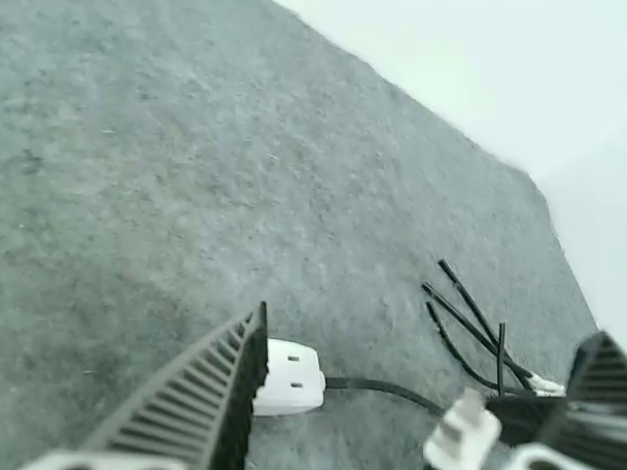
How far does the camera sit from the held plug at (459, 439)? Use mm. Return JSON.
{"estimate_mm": 136}
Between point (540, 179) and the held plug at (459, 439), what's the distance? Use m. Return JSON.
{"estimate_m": 0.705}
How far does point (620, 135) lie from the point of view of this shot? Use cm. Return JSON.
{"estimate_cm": 66.8}
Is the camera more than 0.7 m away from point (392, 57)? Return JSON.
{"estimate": false}
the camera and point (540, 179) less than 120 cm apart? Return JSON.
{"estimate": true}
